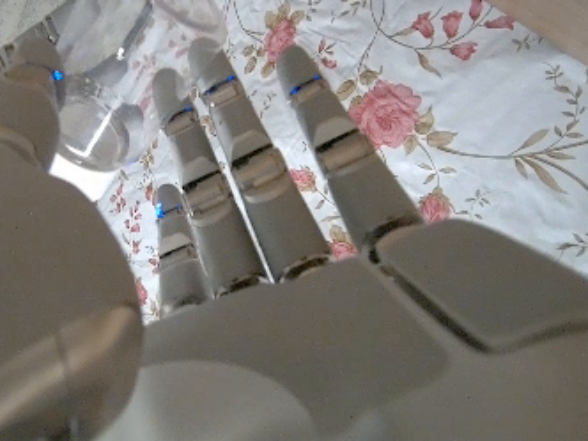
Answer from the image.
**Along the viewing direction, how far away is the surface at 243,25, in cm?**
The depth is 62.6 cm.

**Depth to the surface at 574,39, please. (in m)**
0.410 m, roughly.

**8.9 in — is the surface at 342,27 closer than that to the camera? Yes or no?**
No

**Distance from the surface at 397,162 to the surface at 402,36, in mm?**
Somewhere around 139 mm.

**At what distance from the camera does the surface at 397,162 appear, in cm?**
Roughly 53.4 cm.

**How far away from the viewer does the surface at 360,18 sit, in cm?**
I'd estimate 54.4 cm.

